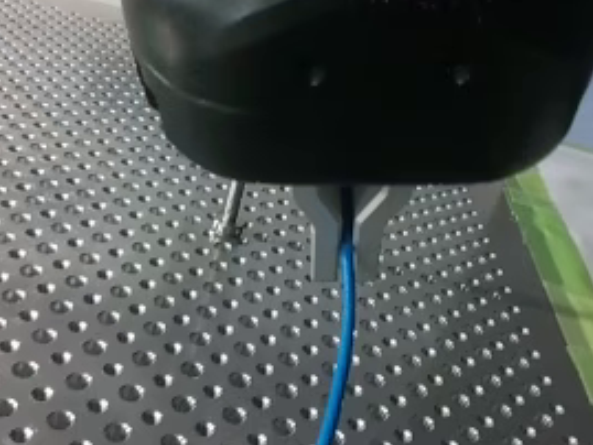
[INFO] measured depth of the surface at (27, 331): 268 millimetres
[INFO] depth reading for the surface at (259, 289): 337 millimetres
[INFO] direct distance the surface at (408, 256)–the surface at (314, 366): 137 millimetres
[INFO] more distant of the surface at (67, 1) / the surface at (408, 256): the surface at (67, 1)
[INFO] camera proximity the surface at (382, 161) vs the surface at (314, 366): the surface at (382, 161)
